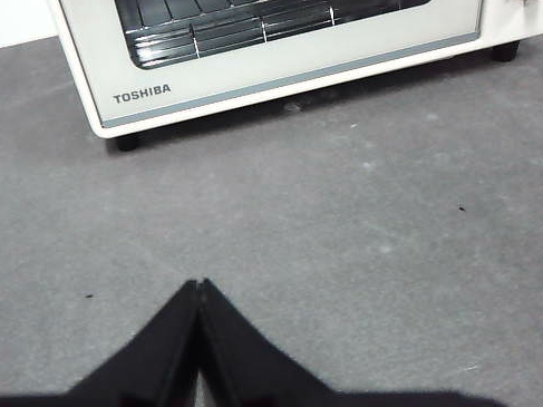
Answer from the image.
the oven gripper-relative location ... Left: 0.008 meters / up: 0.060 meters / forward: 0.246 meters
